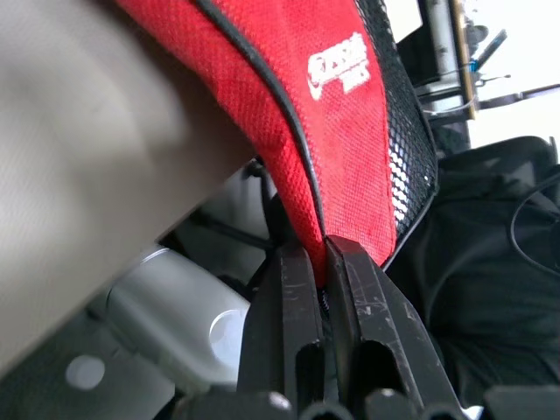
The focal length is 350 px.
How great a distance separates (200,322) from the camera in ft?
1.048

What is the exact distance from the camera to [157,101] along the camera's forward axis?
91mm

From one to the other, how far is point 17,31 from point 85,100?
0.64 inches

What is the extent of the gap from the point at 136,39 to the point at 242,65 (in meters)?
0.031

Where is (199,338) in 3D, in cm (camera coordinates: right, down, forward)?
(-7.4, 11.4, 31.1)

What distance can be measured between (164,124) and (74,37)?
0.090 feet

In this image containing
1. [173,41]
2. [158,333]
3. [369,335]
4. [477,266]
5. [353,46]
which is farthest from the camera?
[477,266]

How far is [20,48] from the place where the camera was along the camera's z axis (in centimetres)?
6.6

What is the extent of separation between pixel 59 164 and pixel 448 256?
618 mm

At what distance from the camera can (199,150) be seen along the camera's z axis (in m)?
0.101

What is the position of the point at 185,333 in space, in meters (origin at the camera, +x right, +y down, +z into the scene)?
(-0.087, 0.111, 0.313)

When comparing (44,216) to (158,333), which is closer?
(44,216)

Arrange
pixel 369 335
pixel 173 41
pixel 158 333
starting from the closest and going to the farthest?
1. pixel 369 335
2. pixel 173 41
3. pixel 158 333

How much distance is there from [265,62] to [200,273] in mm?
316

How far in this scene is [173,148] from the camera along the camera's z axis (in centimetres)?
9.5

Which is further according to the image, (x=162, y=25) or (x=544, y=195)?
(x=544, y=195)

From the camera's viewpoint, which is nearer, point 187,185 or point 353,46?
point 187,185

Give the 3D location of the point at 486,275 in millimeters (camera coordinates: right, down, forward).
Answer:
(338, 104, 566)

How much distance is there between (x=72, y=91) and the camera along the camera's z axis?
0.074 metres

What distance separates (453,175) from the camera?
2.322ft

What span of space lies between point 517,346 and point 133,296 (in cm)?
54.9

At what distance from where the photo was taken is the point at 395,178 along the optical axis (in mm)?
158

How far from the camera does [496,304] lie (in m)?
0.541
